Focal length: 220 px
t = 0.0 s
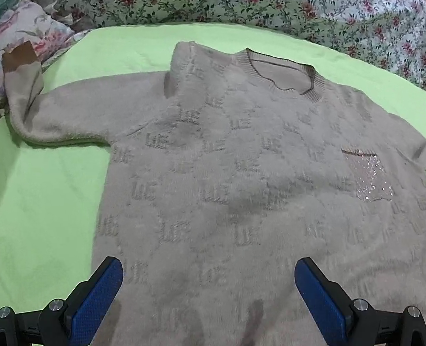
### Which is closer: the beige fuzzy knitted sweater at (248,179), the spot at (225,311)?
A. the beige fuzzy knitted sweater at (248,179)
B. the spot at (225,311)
B. the spot at (225,311)

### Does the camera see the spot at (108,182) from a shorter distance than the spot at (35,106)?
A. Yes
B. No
A. Yes

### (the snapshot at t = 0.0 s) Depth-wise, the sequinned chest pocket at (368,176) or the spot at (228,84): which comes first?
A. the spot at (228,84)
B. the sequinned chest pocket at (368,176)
B. the sequinned chest pocket at (368,176)

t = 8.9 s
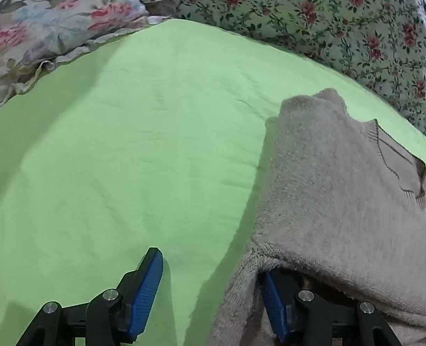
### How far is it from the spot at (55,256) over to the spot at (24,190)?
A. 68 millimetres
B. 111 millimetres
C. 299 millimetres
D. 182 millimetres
A. 68 millimetres

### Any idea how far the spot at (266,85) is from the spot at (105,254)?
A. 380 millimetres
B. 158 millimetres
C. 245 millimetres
C. 245 millimetres

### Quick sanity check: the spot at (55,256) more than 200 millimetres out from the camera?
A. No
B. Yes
A. No

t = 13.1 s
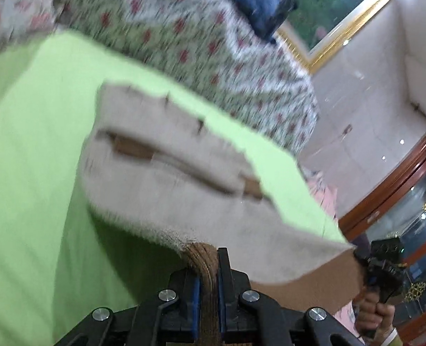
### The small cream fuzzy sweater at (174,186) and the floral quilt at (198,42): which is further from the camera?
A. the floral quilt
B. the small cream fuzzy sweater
A. the floral quilt

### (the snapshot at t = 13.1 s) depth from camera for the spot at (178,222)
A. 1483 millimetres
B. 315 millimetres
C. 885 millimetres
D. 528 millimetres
B. 315 millimetres

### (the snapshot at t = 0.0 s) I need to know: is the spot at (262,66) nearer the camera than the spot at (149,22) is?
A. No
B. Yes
B. Yes

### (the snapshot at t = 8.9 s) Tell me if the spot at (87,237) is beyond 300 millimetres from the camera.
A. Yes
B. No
B. No

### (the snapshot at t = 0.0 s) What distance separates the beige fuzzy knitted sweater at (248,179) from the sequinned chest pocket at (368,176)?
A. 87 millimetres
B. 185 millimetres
B. 185 millimetres

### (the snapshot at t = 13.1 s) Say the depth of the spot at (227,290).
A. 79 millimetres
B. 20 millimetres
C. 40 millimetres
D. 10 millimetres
A. 79 millimetres

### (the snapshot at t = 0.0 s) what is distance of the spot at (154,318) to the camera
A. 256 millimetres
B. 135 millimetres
B. 135 millimetres

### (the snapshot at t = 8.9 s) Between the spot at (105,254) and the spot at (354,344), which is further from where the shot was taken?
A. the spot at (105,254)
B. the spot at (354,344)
A. the spot at (105,254)

